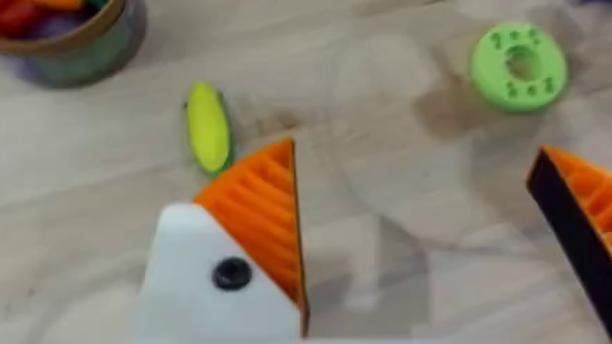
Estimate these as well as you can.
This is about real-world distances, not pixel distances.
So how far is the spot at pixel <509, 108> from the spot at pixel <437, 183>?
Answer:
Around 11.2 cm.
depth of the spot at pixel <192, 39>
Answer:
The depth is 48.4 cm.
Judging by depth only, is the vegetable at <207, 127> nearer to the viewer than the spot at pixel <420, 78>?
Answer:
Yes.
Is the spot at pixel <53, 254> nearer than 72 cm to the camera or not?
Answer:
Yes.
